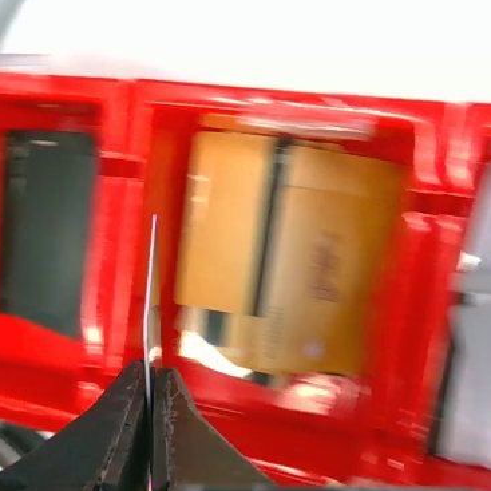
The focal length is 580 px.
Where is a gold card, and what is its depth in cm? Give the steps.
Location: (229, 166)
Edges: (184, 216), (263, 226)
Apparent span = √((263 − 184)² + (226 − 216)²) = 80 px
Physical span ≈ 3.9 cm
Depth = focal length × physical span ÷ apparent span = 580 × 3.9 ÷ 80 = 28.3 cm
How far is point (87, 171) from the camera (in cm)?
30.4
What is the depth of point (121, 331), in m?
0.246
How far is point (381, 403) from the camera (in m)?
0.222
